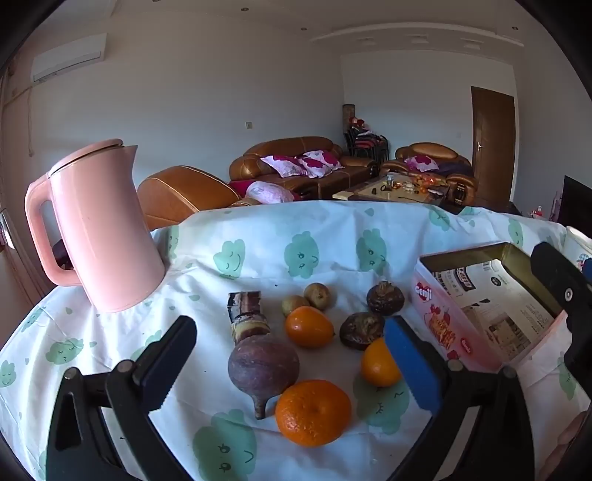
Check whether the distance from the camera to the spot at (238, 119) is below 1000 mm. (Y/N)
N
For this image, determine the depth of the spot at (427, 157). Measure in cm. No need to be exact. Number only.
288
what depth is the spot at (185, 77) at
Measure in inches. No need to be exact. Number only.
66
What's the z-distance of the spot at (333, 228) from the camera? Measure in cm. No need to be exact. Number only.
29
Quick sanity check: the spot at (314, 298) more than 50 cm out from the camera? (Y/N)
N
